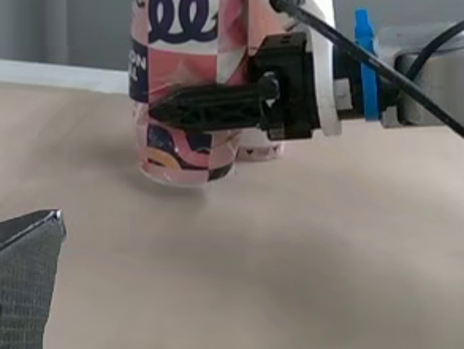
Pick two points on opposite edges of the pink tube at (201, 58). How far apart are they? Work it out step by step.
Actual span ≈ 7.4 cm
Opposite edges: (129, 55), (244, 61)
Span in pixels = √((244 - 129)² + (61 - 55)²) = 115 px
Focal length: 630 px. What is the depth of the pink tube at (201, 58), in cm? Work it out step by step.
Distance = focal length · actual span / span in pixels = 630 · 7.4 / 115 = 40.5 cm
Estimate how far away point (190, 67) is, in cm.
38.4
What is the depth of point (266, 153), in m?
0.468
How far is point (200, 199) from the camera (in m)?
0.419
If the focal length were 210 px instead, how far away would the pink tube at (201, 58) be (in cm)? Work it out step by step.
Distance = focal length · actual span / span in pixels = 210 · 7.4 / 115 = 13.5 cm
